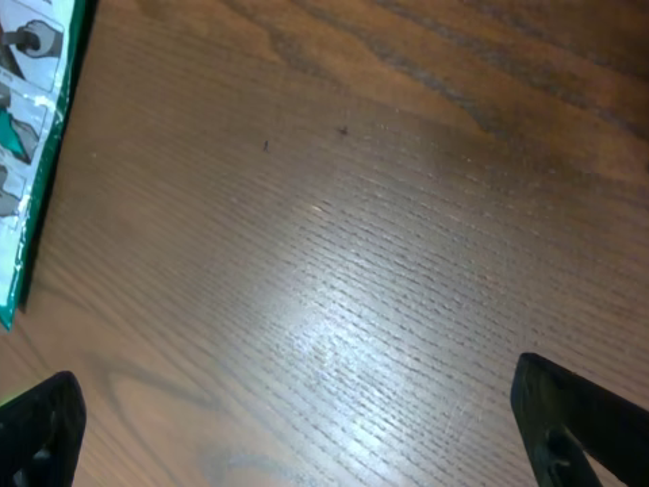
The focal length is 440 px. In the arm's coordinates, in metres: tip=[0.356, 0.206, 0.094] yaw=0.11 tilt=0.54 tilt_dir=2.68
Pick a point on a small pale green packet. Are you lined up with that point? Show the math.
Small pale green packet: at (7, 41)
Where the gripper would land: (398, 292)
Error right in the picture ~ -0.226 m
Error up in the picture ~ 0.126 m
Picture right, in the arm's axes = (cos(yaw), sin(yaw)) = (cos(0.11), sin(0.11)) = (0.994, 0.110)
Picture up, in the arm's axes = (-sin(yaw), cos(yaw)) = (-0.110, 0.994)
Move = error right * picture right + error up * picture up = -0.226 * (0.994, 0.110) + 0.126 * (-0.110, 0.994) = (-0.239, 0.100) m
New position = tip + move = (0.356, 0.206) + (-0.239, 0.100) = (0.117, 0.306) m
Distance to move = sqrt((-0.239)**2 + 0.100**2) = 0.259 m
Lined up (within 0.02 m)? 0.259 >= 0.02, so no
